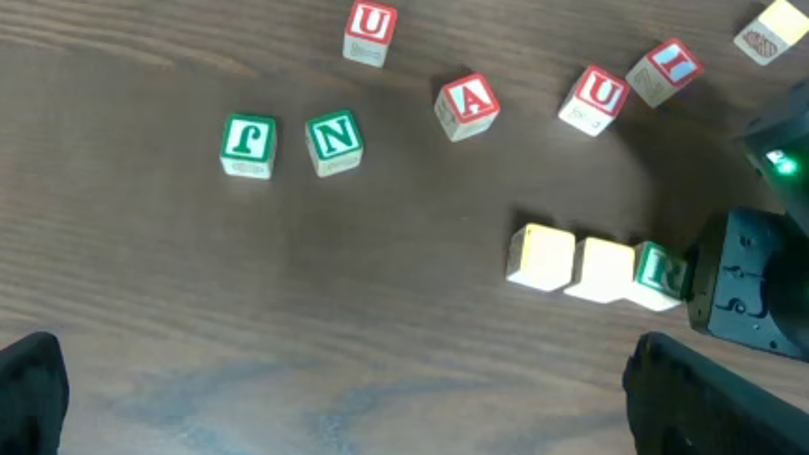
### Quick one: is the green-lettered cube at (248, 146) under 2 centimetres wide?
no

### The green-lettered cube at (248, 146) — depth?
37.2 centimetres

